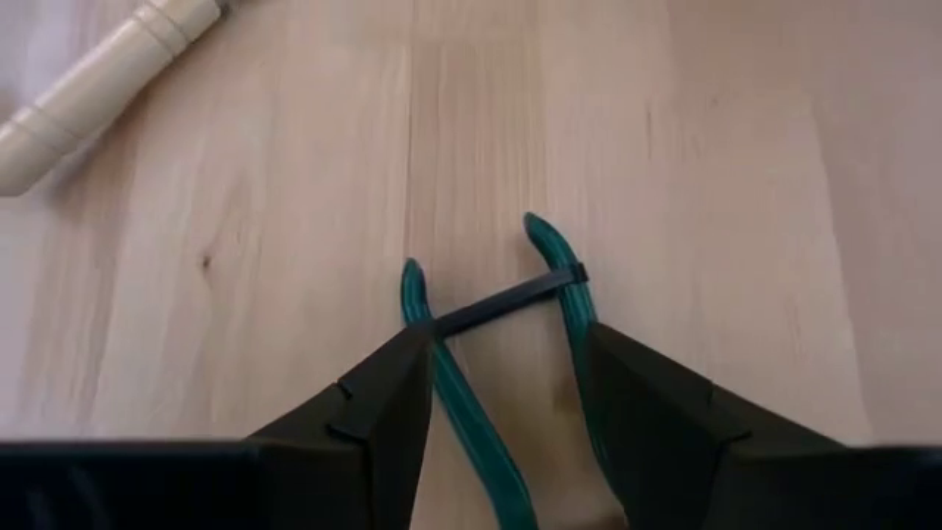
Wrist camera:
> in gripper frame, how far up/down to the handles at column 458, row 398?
2.7 cm down.
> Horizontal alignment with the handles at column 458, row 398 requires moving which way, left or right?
Left.
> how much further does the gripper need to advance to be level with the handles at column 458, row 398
Roughly 1.6 cm.
